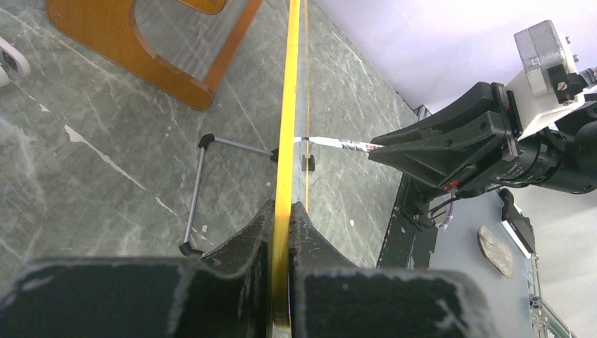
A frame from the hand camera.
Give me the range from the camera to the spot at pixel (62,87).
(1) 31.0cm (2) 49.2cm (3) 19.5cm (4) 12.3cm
1
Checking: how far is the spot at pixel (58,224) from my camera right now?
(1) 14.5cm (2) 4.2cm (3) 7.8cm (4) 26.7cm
4
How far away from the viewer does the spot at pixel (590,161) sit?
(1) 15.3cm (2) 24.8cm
2
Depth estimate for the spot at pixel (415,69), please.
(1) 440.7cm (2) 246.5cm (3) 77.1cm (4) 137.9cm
3
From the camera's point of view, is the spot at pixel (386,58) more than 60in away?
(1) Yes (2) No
2
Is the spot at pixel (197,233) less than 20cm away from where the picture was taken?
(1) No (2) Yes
1
